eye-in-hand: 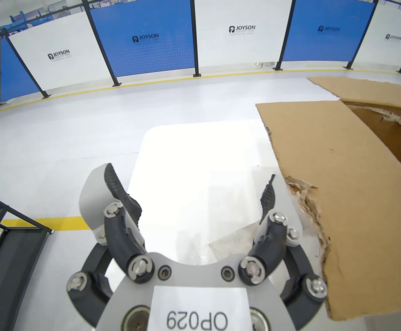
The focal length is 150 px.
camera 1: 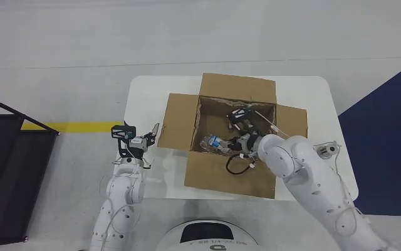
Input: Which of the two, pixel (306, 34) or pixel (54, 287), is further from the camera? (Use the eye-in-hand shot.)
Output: pixel (306, 34)
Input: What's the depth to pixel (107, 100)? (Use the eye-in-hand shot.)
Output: around 2.2m
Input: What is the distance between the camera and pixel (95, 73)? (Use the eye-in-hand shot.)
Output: around 2.4m
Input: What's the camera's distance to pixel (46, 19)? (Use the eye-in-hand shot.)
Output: around 1.8m
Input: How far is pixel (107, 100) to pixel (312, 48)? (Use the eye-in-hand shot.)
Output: around 3.4m
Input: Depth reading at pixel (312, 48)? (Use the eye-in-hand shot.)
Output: around 2.3m
